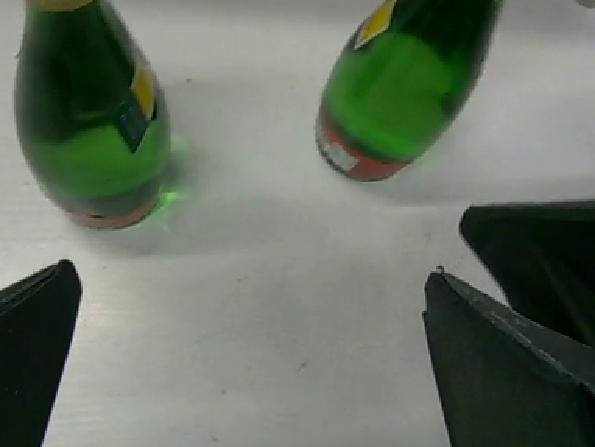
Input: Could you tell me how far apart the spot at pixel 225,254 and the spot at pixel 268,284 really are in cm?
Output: 2.9 cm.
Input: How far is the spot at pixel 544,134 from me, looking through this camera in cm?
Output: 40.7 cm.
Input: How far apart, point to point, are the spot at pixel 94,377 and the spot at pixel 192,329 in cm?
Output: 5.4 cm.
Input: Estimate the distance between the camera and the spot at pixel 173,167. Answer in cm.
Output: 34.6 cm.
